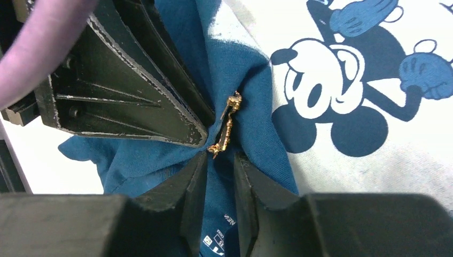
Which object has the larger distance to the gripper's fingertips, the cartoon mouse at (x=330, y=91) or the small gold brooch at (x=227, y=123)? The cartoon mouse
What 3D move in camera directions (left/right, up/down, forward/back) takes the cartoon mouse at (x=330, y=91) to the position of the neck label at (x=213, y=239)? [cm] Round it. Left: 6 centimeters; down: 9 centimeters; forward: 2 centimeters
